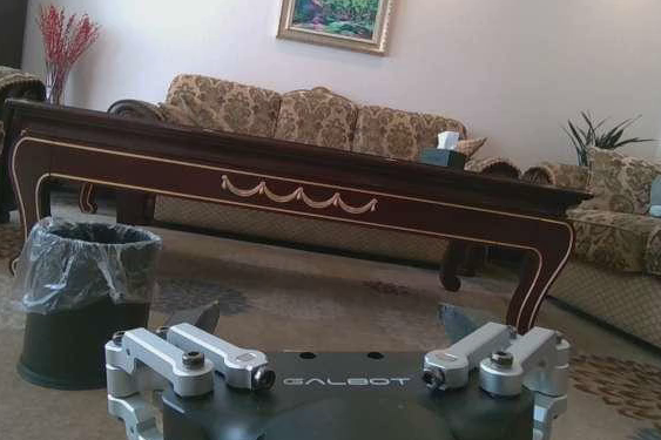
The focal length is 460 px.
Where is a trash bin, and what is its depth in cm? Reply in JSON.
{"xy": [85, 273], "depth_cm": 76.5}
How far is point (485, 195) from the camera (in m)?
1.347
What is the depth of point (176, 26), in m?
3.302
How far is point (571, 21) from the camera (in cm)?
335.9
